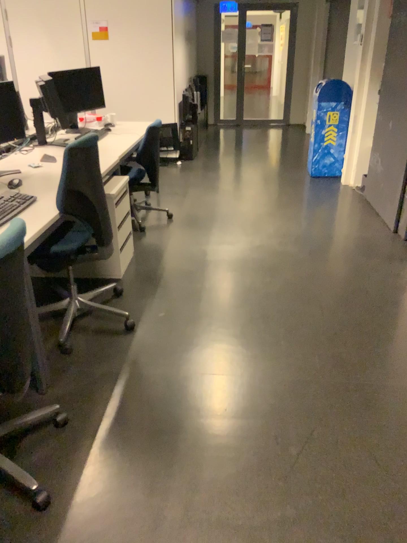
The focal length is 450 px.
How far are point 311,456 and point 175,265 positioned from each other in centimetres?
184

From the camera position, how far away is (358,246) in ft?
12.0

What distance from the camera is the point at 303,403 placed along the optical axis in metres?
2.04

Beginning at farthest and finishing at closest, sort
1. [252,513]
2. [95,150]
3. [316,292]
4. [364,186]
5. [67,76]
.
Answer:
[364,186] > [67,76] > [316,292] > [95,150] > [252,513]

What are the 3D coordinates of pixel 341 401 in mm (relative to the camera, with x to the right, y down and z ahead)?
(626, 610, 2051)

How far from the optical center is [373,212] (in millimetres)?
4320

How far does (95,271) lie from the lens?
3047 mm

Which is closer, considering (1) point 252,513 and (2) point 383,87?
(1) point 252,513

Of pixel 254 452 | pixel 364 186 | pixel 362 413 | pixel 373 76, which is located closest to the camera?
pixel 254 452

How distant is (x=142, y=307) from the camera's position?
2801 millimetres

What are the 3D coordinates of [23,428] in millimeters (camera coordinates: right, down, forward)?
(-708, 643, 1794)

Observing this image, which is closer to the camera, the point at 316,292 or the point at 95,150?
the point at 95,150

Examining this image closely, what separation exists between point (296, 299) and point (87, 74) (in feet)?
9.38

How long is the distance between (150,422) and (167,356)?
46cm

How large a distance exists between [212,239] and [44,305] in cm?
154

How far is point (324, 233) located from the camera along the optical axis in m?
3.89

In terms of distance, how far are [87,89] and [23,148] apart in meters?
1.09

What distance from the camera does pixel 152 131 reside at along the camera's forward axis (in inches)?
155

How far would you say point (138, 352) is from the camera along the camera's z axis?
2398 mm

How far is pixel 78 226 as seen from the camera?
7.66ft

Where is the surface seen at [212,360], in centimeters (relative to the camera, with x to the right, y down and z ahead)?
(5, 49, 232)

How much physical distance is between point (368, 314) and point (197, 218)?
6.47 ft
